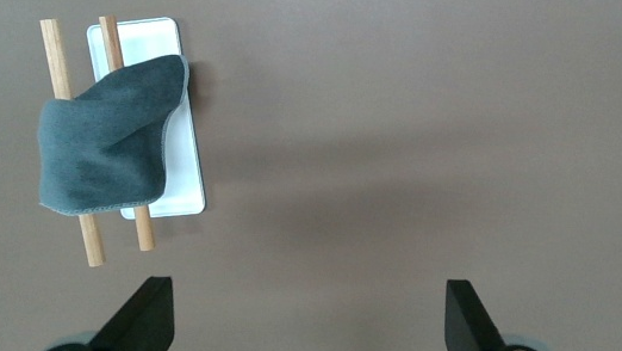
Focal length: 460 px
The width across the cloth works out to 11.6 centimetres.
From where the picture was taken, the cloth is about 42.6 centimetres away.
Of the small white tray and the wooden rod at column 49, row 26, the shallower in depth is the wooden rod.
